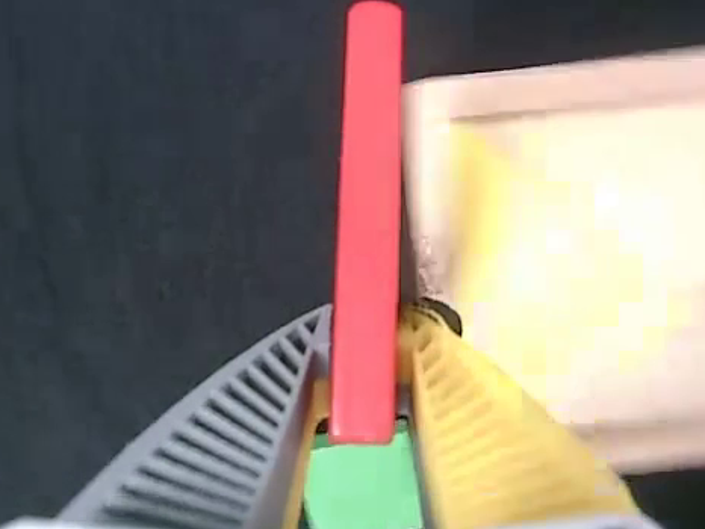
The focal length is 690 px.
how far away is point column 0, row 396 from the camera in this shot
Roughly 20.7 centimeters.

Depth reading at point column 351, row 316?
Roughly 11.0 centimeters.

Does point column 530, row 315 fall at a range of less than 10 centimeters from the camera?
No.

Is it point column 372, row 517 or point column 486, row 192 that's closer to the camera?
Point column 486, row 192.

How far does point column 372, row 517 sit from point column 351, row 316?
Roughly 11.6 centimeters.

Find which of point column 463, row 472 and point column 468, row 195 lies farther from the camera.
Point column 468, row 195.

Measure the straight-line distance from point column 468, row 195 to point column 486, row 192.
Roughly 0.5 centimeters.

